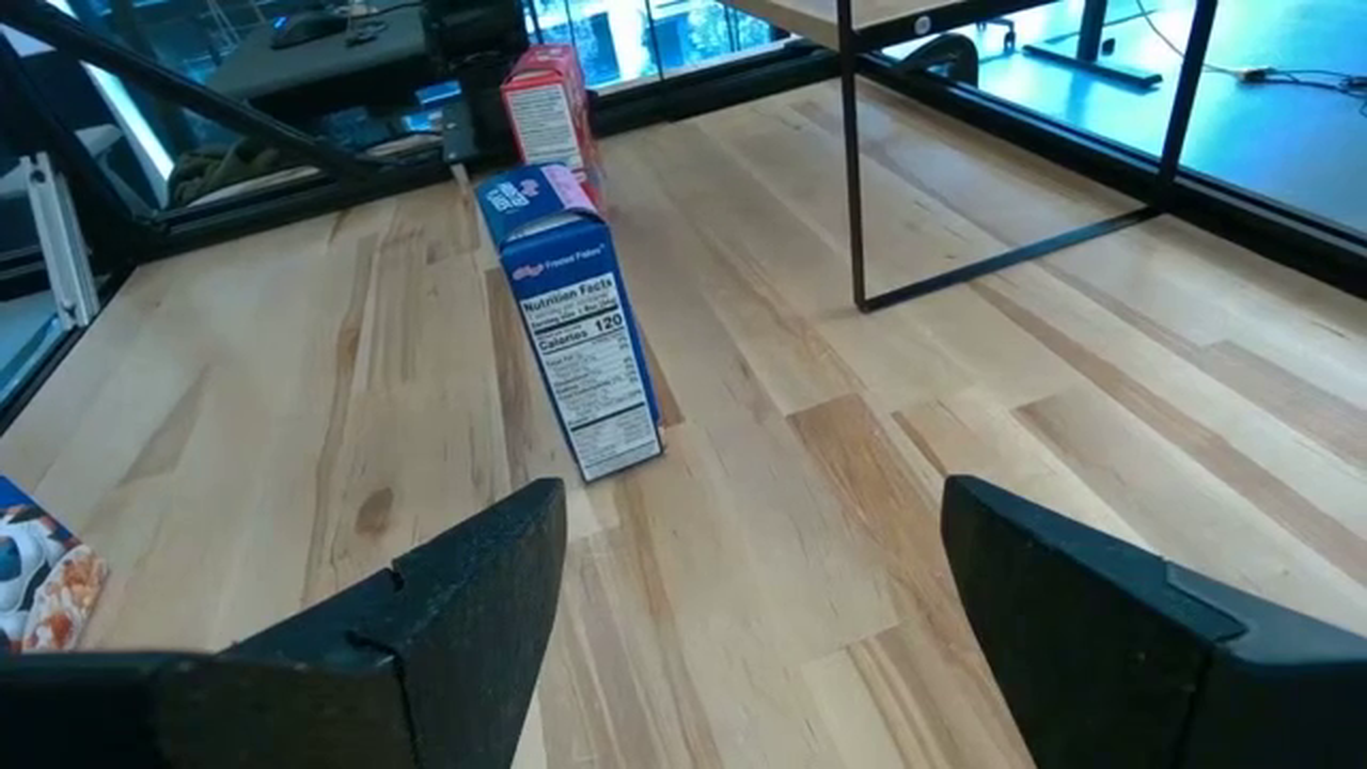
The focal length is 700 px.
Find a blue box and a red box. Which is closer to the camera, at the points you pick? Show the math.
Blue box: at (547, 227), depth ≈ 24.8 cm
Red box: at (543, 86), depth ≈ 43.3 cm
Comparison: 24.8 < 43.3
Answer: blue box
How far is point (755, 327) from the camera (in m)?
0.395
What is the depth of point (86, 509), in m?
0.367
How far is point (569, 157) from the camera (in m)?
0.461
